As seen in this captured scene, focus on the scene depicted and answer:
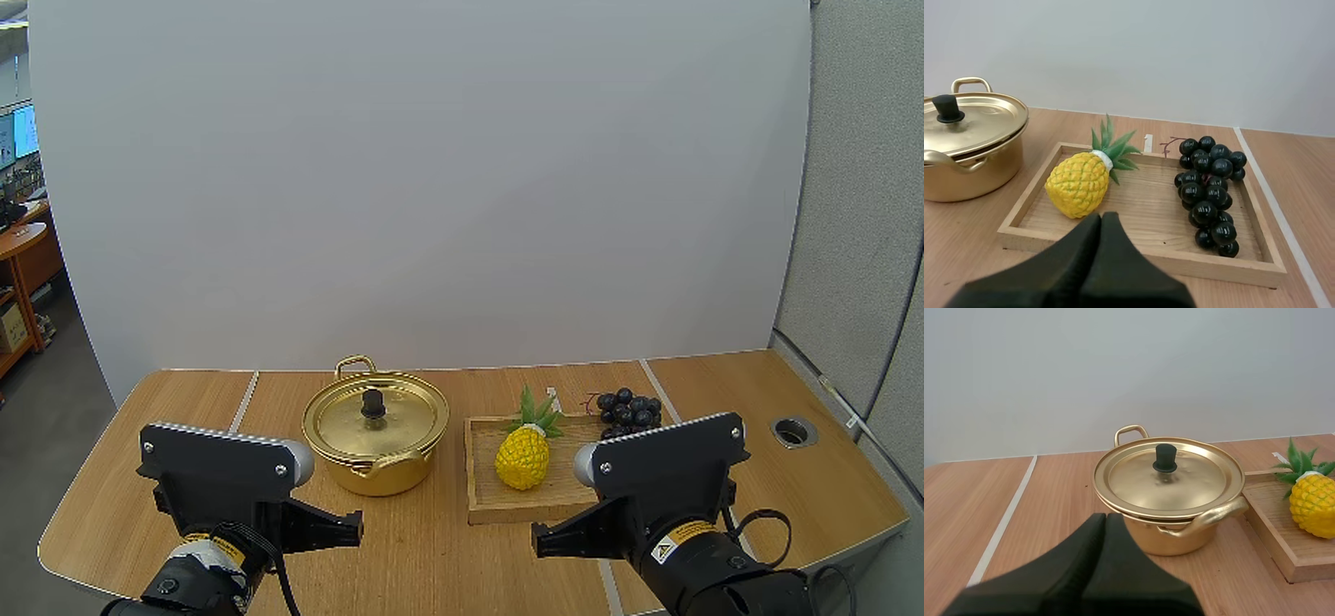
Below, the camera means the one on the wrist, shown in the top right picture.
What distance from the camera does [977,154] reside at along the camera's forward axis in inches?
9.83

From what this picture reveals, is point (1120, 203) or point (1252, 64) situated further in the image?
point (1252, 64)

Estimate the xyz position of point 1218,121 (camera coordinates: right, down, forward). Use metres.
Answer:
(0.167, -0.067, 0.474)

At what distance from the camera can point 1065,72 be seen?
45.2 centimetres

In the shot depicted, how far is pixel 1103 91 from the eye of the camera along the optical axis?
1.526 feet

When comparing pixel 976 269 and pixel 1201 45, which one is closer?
pixel 976 269

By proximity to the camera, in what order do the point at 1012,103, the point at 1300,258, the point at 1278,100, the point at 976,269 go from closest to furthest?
the point at 976,269
the point at 1300,258
the point at 1012,103
the point at 1278,100

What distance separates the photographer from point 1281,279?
216mm

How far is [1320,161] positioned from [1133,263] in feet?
1.480

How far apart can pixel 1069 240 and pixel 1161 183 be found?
0.243 m

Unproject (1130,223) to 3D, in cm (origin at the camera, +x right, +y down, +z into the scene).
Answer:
(0.0, 7.1, 26.6)

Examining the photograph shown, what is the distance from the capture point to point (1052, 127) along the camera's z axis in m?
0.438

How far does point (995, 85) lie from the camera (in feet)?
1.583

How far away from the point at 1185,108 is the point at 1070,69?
22.1cm

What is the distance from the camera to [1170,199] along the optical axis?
29.8 cm

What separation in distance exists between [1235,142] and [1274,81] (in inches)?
4.77

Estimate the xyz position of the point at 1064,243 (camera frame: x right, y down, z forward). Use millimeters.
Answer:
(-22, 29, 82)

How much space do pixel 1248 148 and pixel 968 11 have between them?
20.40 inches

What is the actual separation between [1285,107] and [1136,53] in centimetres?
28.4

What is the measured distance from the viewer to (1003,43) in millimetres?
432

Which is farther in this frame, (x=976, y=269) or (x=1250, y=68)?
(x=1250, y=68)

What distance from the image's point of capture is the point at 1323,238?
0.273m

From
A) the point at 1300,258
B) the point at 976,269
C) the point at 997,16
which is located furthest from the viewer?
the point at 997,16
